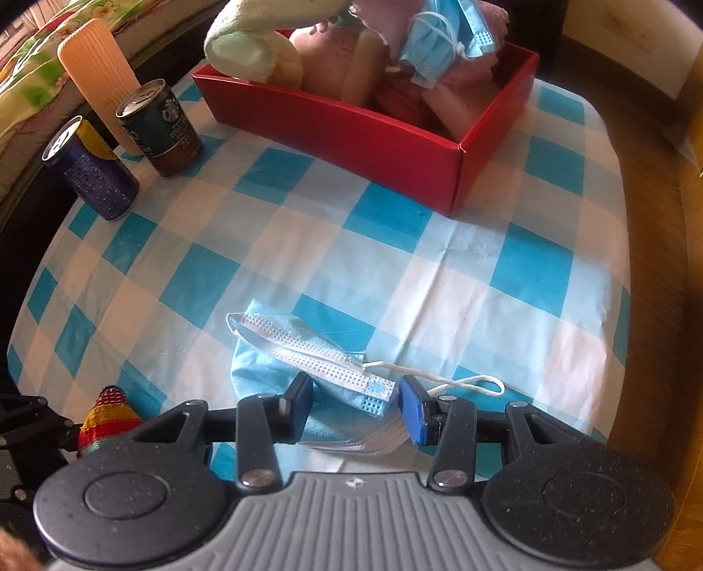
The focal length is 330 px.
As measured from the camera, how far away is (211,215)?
0.253 meters

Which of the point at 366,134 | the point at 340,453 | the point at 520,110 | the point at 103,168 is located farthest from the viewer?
the point at 520,110

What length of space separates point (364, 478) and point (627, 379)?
23.3 centimetres

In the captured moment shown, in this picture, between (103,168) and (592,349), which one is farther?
(103,168)

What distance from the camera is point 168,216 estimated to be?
26.0 centimetres

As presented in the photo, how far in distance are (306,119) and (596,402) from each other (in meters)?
0.288

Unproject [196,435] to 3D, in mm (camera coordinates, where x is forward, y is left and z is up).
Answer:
(69, 38, -32)

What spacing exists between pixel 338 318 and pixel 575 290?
16.7 centimetres

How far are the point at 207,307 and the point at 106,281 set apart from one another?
0.431 ft

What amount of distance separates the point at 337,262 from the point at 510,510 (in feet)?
0.633

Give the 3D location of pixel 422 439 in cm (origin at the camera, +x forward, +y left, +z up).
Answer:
(9.1, -2.0, -4.0)

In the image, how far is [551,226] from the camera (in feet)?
0.689

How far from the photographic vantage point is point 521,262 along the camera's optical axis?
8.04 inches

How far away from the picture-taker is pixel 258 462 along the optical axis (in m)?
0.061

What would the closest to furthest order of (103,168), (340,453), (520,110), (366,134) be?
1. (340,453)
2. (366,134)
3. (103,168)
4. (520,110)

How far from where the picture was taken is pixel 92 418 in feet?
0.507

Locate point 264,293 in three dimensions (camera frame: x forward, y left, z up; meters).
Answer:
(0.221, 0.062, 0.008)

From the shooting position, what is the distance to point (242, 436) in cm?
7.1

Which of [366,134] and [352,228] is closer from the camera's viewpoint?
[366,134]

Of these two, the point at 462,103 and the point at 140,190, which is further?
the point at 140,190

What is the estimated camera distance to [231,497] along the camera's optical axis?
0.167ft

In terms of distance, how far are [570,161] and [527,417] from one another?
0.862 ft

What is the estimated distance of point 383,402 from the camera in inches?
4.95
